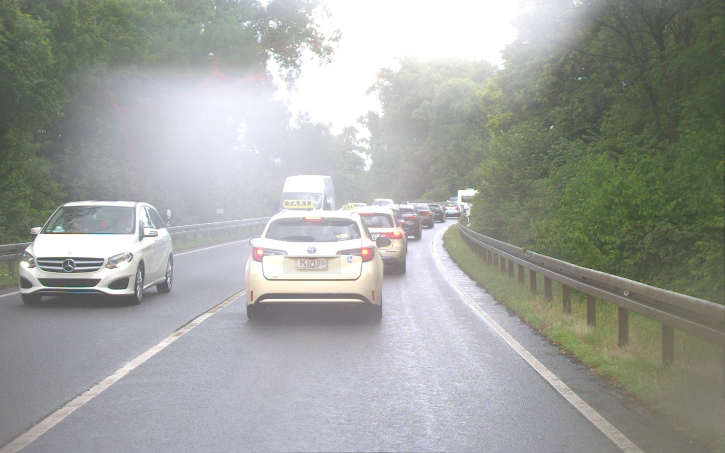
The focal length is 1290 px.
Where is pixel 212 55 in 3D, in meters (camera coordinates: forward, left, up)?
(60.42, 6.91, 7.74)

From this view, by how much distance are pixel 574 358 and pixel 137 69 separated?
36204 millimetres

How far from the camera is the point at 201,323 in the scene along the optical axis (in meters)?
16.4

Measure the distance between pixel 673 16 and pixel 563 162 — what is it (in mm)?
5526

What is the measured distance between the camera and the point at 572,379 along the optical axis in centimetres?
1122

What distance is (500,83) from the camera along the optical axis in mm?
52012

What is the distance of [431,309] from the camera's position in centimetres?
1882

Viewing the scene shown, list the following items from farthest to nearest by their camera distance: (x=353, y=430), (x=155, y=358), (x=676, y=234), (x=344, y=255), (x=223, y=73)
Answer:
(x=223, y=73) > (x=676, y=234) > (x=344, y=255) > (x=155, y=358) > (x=353, y=430)

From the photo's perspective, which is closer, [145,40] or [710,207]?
[710,207]

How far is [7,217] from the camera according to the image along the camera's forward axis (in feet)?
107

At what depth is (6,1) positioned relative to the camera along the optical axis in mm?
31696

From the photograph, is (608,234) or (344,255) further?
(608,234)

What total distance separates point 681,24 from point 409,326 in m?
18.5

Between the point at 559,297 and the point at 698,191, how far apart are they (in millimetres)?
3439

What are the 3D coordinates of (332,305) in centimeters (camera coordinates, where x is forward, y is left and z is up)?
(1565, 33, -100)

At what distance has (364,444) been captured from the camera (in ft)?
27.3

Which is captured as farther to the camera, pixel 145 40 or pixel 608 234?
pixel 145 40

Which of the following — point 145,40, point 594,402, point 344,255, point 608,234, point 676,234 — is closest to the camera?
point 594,402

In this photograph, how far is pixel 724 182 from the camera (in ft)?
69.8

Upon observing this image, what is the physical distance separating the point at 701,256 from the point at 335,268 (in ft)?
22.7

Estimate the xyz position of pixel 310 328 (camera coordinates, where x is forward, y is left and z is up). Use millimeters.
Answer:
(15954, 611, -1306)

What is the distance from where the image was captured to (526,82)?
45259mm

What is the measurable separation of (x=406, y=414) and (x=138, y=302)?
10920mm
